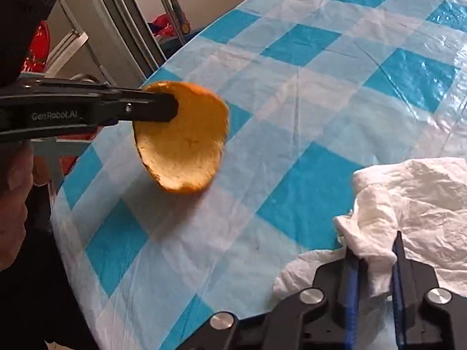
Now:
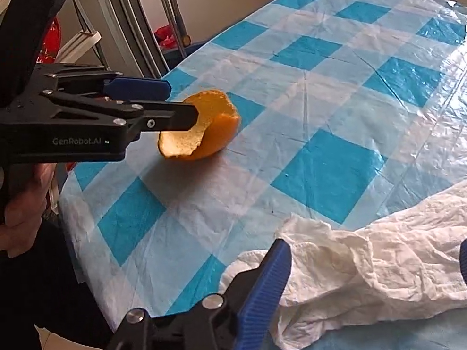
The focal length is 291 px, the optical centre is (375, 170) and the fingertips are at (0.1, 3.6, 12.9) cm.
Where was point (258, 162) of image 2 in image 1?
[243, 184]
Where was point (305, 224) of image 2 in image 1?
[295, 267]
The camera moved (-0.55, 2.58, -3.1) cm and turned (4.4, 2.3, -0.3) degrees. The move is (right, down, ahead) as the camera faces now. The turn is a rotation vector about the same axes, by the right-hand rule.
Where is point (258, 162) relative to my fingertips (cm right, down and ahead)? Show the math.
Match in image 1: (243, 184)
Lens distortion: noticeable, but triangulation still works here
Without the rotation = (243, 184) rotated by (-4.4, -2.3, 0.3) degrees = (228, 206)
Shift in y = 206 - 162 = 44 px
Pixels from centre = 206 - 170 = 36 px
Depth = (focal length * move down - pixels from centre * move ahead) / shift = (291 * 2.58 - 36 * (-3.1)) / 44 = (750.78 - (-111.6)) / 44 = 862.38 / 44 = 19.6 cm
Right of the camera: about -8.4 cm
Down from the camera: about -0.6 cm
Offset = (right, down, depth) - fingertips = (-8.4, -0.6, 19.6) - (0.1, 3.6, 12.9) = (-8.5, -4.2, 6.7) cm
Between the fingers? no
